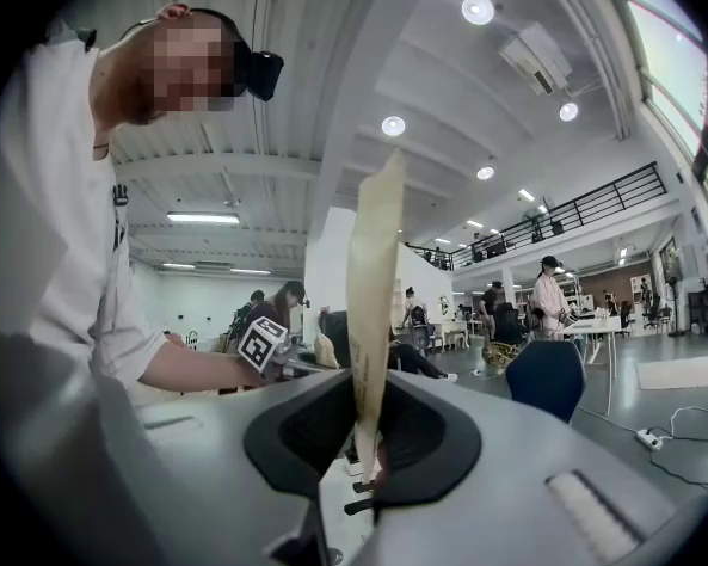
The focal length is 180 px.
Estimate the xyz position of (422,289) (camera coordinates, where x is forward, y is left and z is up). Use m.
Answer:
(4.472, -1.775, -0.175)

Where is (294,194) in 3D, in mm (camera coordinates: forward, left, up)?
(2285, 839, 1223)

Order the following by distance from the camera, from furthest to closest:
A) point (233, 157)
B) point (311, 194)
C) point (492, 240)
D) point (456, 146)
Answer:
point (492, 240) → point (456, 146) → point (311, 194) → point (233, 157)

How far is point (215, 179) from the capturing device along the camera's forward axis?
5.966 feet

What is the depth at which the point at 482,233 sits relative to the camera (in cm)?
783.1

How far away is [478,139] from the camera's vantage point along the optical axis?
3731 mm

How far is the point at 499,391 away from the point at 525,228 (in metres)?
5.29

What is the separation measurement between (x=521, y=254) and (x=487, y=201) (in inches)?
103.58

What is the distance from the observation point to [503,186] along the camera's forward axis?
15.187 feet

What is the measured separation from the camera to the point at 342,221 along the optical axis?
397.3 cm

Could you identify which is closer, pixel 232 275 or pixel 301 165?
pixel 301 165

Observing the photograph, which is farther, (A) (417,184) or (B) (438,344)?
(A) (417,184)

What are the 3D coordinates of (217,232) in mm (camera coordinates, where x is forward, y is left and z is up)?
(3183, 2819, 1026)

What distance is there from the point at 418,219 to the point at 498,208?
3605mm

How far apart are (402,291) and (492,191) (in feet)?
17.66

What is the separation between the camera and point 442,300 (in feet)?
15.38

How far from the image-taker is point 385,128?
316.7 cm

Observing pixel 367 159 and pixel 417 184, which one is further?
pixel 417 184

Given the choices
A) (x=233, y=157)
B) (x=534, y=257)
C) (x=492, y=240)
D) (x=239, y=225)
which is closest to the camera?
(x=233, y=157)

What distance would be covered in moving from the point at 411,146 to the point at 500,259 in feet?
15.02

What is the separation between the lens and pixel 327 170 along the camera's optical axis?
155.5 cm

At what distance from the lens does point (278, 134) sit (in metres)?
1.34

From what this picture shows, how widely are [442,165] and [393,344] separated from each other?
20.882 feet
